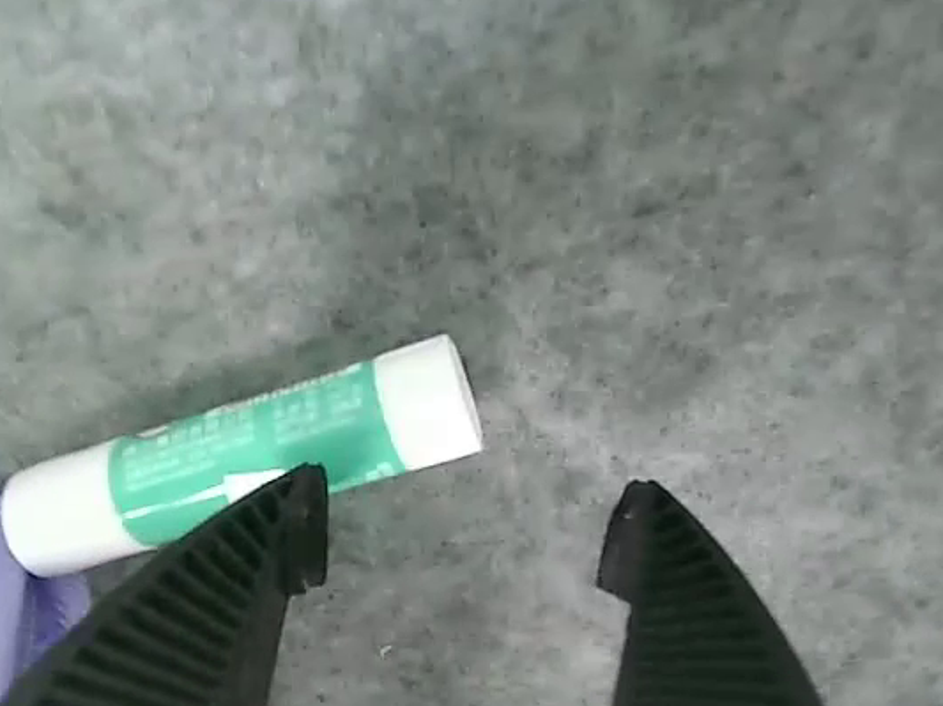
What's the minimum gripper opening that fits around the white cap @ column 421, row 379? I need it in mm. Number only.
14
